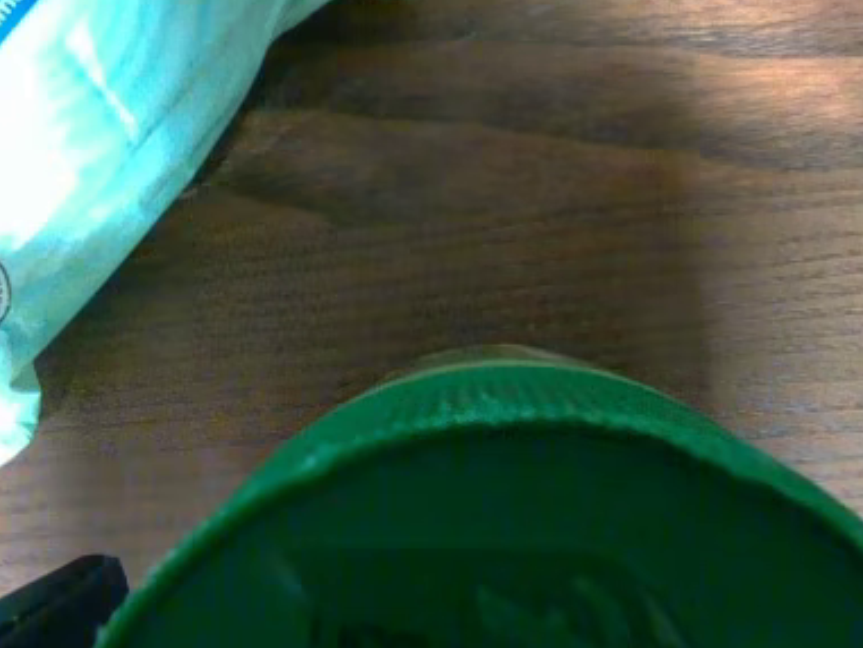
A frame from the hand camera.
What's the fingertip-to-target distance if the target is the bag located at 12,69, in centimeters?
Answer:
Approx. 9.0 cm
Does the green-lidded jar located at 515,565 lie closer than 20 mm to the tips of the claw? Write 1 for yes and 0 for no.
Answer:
0
